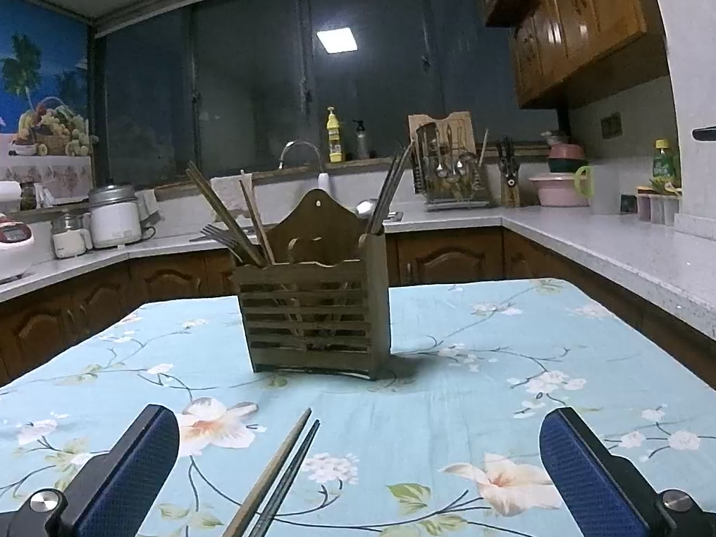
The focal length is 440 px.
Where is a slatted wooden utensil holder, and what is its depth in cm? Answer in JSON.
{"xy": [313, 316], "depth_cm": 41.9}
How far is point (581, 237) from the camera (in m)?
0.806
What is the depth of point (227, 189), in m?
2.011
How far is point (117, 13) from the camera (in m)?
2.022
